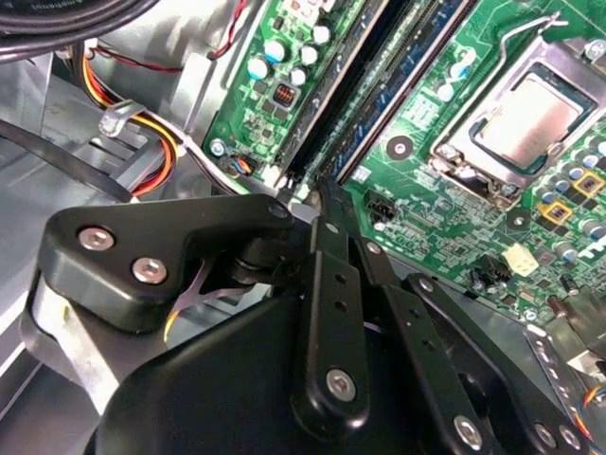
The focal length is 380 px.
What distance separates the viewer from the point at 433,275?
0.726 feet

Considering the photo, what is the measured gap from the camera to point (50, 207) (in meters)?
0.110

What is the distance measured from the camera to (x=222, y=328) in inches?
2.92

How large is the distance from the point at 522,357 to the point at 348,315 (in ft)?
0.594

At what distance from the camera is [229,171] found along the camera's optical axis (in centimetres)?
18.4

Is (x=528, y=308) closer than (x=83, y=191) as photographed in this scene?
No

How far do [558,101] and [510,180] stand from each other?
1.47 inches

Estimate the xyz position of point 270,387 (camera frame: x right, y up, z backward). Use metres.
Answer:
(-0.006, -0.029, -0.066)

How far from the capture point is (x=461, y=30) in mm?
145

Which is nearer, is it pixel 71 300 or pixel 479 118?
pixel 71 300

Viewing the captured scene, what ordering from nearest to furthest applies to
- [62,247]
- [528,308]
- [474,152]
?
[62,247]
[474,152]
[528,308]

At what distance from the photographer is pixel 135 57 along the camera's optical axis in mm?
173

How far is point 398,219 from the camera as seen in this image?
195 mm

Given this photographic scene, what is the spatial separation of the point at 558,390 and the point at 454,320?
146 millimetres

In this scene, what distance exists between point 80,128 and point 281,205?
94 mm

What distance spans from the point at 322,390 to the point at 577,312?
8.43 inches

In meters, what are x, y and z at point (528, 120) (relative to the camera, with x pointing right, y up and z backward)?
(0.095, 0.044, -0.156)

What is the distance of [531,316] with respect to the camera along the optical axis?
225mm

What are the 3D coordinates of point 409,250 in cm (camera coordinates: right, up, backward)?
(5.9, -1.4, -20.5)

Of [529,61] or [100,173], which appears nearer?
[100,173]

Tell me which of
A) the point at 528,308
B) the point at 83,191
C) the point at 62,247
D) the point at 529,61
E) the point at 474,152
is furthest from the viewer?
the point at 528,308

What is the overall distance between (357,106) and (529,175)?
86 millimetres

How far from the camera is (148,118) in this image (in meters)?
0.156
